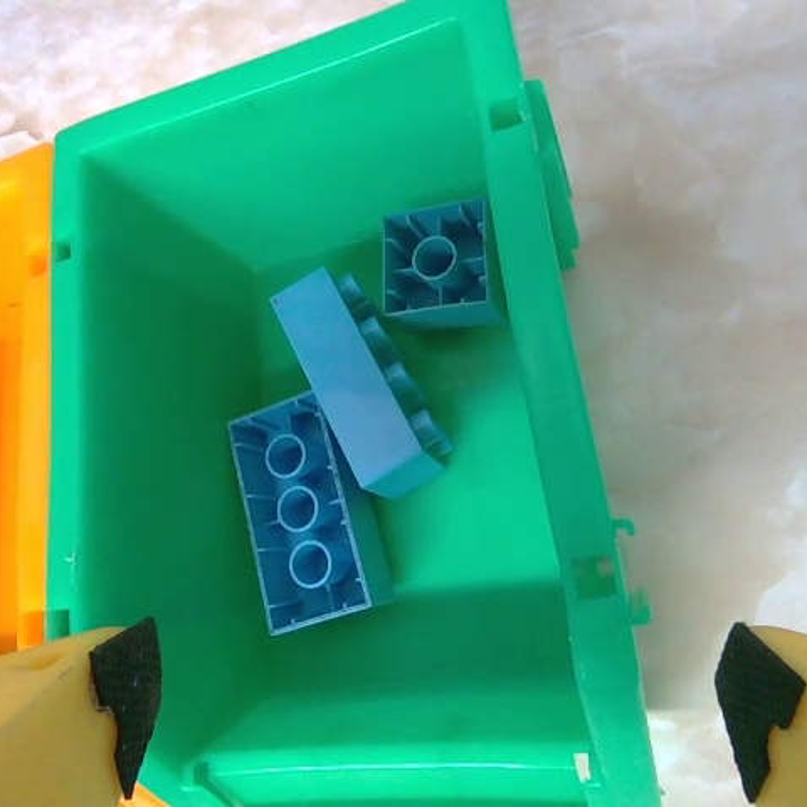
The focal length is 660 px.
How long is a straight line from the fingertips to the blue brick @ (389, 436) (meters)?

about 0.088 meters

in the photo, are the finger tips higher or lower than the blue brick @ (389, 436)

lower

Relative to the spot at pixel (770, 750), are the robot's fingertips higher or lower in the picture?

higher

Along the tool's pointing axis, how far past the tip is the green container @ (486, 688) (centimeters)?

about 6.3 centimeters

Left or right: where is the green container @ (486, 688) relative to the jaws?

right

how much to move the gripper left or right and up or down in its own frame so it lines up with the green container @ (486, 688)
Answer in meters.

right by 0.015 meters, then down by 0.078 meters

